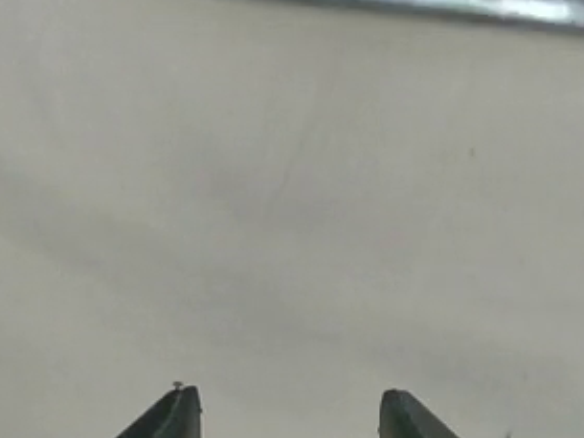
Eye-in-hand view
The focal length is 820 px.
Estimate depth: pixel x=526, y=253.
That's 24.0 centimeters.

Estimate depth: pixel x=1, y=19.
That's 25.9 centimeters.

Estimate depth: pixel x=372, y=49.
That's 23.8 centimeters.

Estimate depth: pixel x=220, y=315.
That's 26.5 centimeters.

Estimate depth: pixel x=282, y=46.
That's 24.3 centimeters.

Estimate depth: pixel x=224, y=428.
That's 27.4 centimeters.

